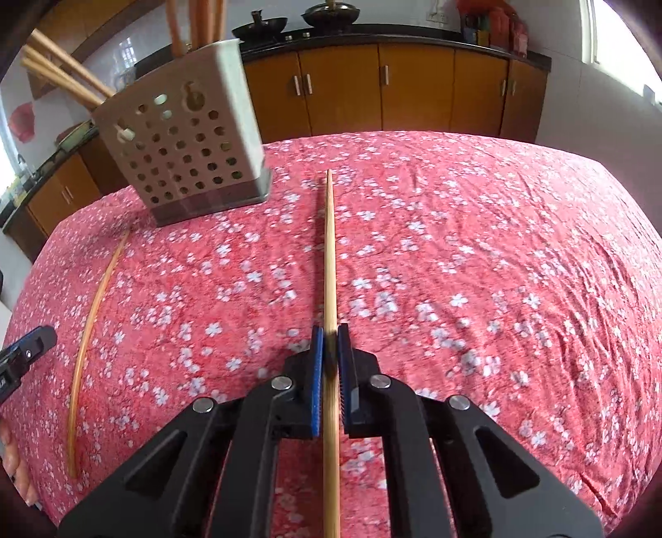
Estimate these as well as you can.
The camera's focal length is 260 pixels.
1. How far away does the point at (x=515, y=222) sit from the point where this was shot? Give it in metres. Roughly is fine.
0.17 m.
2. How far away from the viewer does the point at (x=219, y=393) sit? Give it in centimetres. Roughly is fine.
11 cm.
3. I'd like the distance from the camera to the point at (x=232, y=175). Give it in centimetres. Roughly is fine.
19 cm.
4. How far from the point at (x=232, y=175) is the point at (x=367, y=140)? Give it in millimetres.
164 mm.
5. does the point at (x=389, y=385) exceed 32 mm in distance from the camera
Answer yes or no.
Yes.
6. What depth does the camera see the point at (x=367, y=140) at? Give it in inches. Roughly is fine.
11 in.
